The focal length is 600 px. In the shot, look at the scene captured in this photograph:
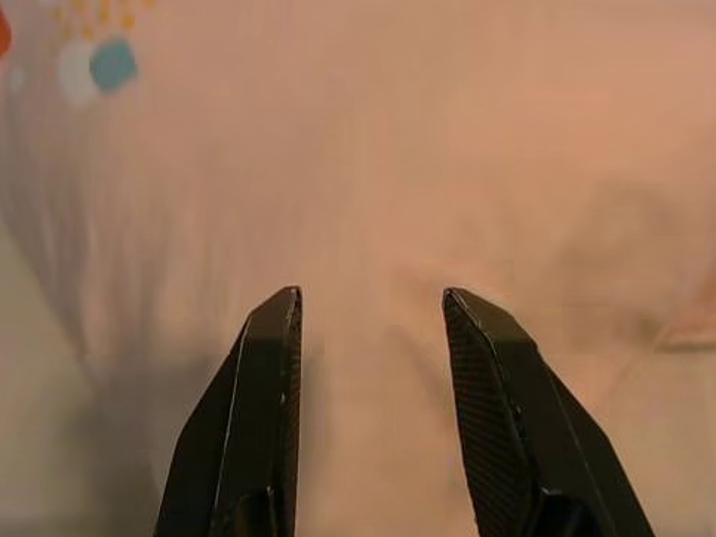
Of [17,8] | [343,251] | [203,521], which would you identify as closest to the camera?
[203,521]

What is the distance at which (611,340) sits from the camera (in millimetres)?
250

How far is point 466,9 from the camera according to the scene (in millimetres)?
240

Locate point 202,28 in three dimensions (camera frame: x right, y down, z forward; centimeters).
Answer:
(-6.6, -10.3, 24.6)

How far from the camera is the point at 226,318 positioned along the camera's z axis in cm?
21.2

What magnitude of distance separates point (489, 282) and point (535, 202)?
0.113ft

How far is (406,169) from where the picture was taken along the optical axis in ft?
0.713

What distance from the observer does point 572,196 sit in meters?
0.226

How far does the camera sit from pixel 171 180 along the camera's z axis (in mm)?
228

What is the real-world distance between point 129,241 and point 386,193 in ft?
0.334

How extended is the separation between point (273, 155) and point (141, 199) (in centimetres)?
5.6

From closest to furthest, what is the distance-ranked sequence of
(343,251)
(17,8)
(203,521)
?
(203,521) < (343,251) < (17,8)

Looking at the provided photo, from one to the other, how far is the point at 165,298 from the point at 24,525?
21.2cm

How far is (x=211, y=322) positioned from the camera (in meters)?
0.213

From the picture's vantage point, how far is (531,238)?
8.77 inches

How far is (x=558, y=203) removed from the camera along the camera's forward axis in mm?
225

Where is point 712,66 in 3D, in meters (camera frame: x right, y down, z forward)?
(0.145, -0.083, 0.246)

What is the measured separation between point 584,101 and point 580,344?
0.313ft

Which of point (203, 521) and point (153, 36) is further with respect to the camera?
point (153, 36)

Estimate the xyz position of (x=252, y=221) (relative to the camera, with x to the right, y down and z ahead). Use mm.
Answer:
(-39, -17, 217)

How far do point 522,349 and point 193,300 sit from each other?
0.152m

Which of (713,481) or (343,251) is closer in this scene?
(343,251)
